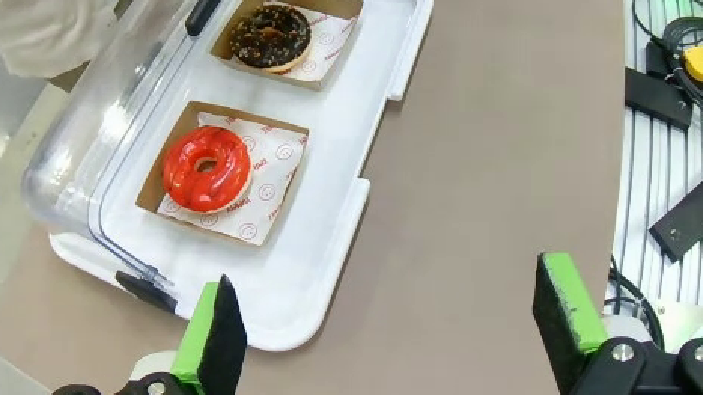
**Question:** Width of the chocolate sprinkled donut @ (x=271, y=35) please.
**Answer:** 9.5 cm

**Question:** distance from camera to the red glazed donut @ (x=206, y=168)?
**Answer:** 53.3 cm

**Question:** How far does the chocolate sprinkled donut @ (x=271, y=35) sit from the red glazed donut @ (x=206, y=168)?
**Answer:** 17.6 cm

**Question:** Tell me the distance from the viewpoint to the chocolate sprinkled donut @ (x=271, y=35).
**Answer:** 61.6 cm

